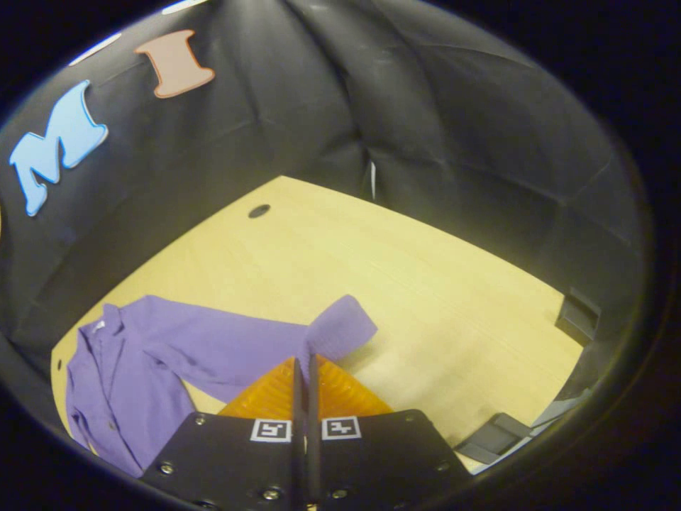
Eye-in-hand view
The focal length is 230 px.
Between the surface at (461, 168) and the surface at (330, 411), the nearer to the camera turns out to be the surface at (330, 411).
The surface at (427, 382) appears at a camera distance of 0.166 metres.
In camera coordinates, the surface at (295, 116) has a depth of 0.477 metres.
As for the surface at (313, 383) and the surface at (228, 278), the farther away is the surface at (228, 278).
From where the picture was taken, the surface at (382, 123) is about 0.479 metres away.
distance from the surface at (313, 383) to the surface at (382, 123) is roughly 0.602 metres
